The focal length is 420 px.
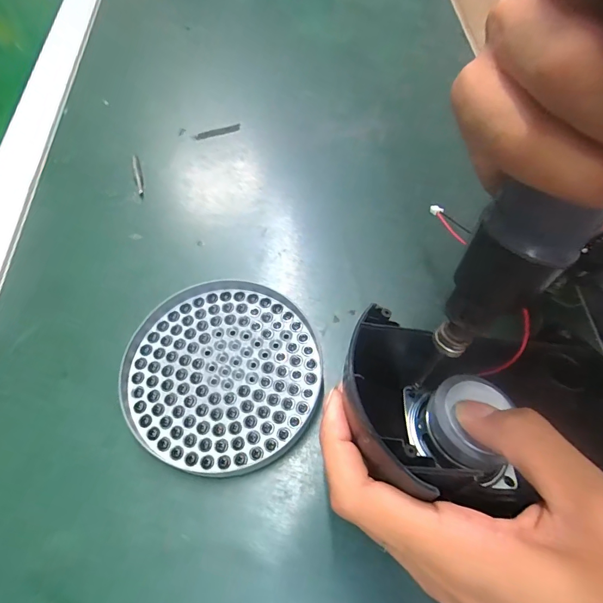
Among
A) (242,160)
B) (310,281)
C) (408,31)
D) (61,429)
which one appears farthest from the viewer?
(408,31)

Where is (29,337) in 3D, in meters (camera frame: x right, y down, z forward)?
(-0.175, 0.023, 0.267)

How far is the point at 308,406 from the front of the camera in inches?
9.26

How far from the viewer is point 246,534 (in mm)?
218

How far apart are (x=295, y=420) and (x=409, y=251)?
0.152 meters

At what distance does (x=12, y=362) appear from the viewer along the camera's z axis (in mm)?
260

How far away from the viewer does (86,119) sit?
375 mm

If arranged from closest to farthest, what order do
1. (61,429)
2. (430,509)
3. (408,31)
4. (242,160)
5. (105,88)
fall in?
(430,509) < (61,429) < (242,160) < (105,88) < (408,31)

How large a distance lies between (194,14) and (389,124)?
26.7 centimetres

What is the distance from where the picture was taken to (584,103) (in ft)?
0.312

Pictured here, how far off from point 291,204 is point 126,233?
12.7cm

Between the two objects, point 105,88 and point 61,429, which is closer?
point 61,429

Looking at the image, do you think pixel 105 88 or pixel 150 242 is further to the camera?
pixel 105 88

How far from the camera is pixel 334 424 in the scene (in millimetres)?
178

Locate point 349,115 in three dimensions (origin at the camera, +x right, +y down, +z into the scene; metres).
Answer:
(0.044, -0.170, 0.378)

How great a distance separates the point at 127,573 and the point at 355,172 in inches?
12.14

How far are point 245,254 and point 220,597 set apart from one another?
205 millimetres

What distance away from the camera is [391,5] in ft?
1.497

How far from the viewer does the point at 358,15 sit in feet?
1.516

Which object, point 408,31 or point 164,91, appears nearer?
point 164,91

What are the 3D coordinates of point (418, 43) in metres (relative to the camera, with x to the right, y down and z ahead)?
(0.122, -0.270, 0.434)

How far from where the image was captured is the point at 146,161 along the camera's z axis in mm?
346

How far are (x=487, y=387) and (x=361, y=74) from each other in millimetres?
334
